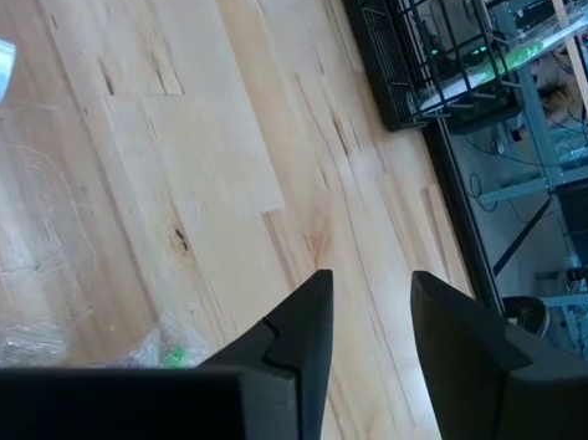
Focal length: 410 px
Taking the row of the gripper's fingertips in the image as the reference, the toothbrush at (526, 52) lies above it.
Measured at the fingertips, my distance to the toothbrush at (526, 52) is 0.316m.
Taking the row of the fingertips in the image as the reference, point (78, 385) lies below it.
